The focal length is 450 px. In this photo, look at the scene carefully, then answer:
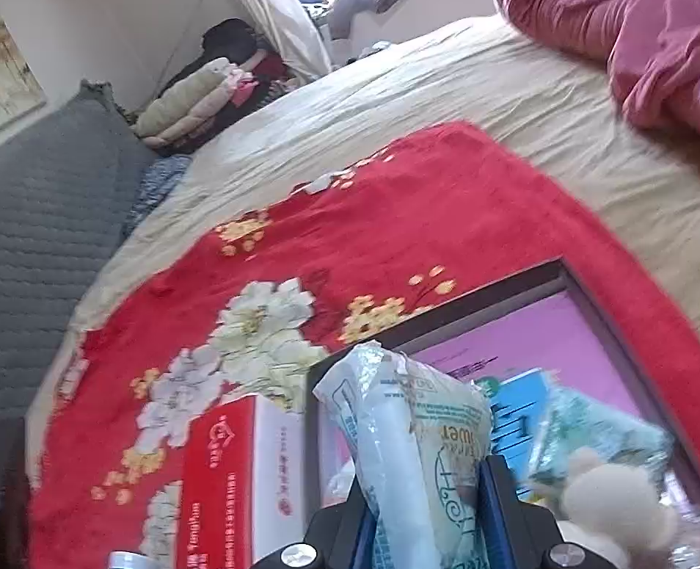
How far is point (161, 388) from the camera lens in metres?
0.55

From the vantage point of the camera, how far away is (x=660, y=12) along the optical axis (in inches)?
16.11

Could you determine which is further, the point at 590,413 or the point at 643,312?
the point at 643,312

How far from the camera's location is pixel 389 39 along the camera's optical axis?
252.5 centimetres

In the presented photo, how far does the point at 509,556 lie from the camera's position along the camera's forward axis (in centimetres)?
6.9

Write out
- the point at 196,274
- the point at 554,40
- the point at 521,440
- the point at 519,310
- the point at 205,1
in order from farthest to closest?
the point at 205,1
the point at 554,40
the point at 196,274
the point at 519,310
the point at 521,440

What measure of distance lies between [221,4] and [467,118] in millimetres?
2415

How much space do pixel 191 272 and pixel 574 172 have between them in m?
0.58

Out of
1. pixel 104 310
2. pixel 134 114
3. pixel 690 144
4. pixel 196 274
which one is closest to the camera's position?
pixel 690 144

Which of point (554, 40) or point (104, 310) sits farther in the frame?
point (104, 310)

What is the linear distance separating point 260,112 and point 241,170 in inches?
26.92

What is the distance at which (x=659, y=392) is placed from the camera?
0.648ft

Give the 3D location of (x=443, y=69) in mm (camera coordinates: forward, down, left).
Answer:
(1020, -544, -207)

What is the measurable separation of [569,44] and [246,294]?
74.3 centimetres

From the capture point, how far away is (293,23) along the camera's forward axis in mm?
2177

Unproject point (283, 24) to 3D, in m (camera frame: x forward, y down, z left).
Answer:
(2.182, -1.435, 0.423)

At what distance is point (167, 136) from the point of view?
6.009ft

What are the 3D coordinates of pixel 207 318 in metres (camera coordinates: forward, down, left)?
(0.594, 0.041, 0.196)

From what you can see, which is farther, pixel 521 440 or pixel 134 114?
pixel 134 114

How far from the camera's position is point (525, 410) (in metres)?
0.27

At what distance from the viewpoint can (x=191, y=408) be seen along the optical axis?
477 mm

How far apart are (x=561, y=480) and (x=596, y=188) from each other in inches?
13.90

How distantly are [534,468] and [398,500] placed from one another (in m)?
0.13
